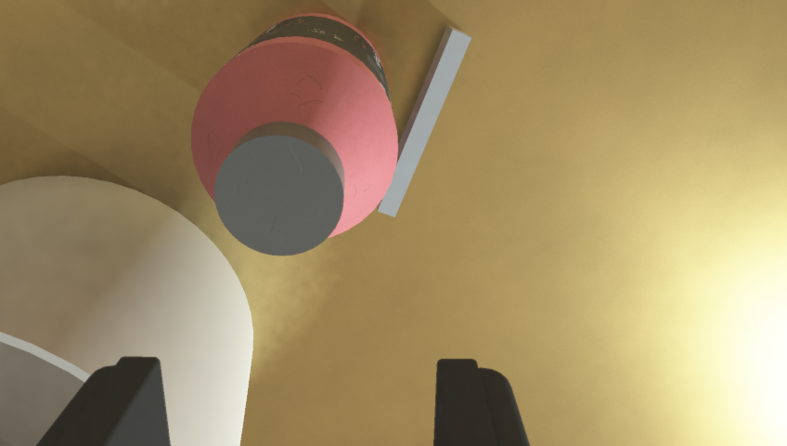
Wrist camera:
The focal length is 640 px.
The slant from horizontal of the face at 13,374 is 0 deg.
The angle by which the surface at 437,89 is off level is 0 deg.
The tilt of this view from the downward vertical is 23 deg.
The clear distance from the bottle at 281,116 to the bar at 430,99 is 13 millimeters.
